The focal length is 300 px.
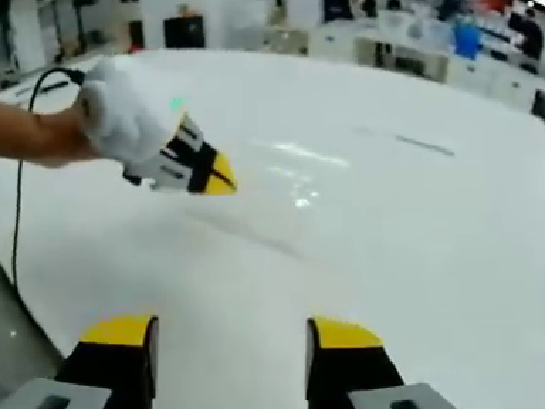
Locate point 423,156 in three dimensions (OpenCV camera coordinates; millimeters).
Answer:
(272, -77, 485)

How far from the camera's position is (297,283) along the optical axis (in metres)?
0.280

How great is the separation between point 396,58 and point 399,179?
4.121 metres

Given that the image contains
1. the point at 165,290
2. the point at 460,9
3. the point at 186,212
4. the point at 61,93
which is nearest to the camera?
the point at 165,290

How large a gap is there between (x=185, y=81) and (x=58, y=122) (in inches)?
28.14

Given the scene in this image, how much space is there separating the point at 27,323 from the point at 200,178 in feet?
0.786

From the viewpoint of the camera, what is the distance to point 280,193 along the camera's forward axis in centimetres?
39.1

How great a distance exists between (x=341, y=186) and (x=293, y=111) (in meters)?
0.287

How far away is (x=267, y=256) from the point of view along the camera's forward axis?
1.006ft

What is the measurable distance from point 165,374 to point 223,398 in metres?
0.049

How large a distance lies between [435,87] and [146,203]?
1010 millimetres

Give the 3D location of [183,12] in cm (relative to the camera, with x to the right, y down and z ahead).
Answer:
(-75.8, -174.0, 223.9)

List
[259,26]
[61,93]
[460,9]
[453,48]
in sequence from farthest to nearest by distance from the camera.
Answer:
[460,9] > [259,26] > [453,48] > [61,93]

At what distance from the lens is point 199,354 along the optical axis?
0.709 ft

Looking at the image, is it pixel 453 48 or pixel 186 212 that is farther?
pixel 453 48

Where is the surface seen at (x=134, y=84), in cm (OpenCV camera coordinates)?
(-9.3, -8.1, 17.7)

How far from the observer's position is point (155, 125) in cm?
18.8

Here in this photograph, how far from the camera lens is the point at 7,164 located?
0.427 meters

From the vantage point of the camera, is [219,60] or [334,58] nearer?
[219,60]

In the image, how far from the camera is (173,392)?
0.612ft

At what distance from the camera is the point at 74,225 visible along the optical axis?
12.61 inches

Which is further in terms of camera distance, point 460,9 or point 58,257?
point 460,9

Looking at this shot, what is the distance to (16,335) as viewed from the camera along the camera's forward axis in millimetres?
193
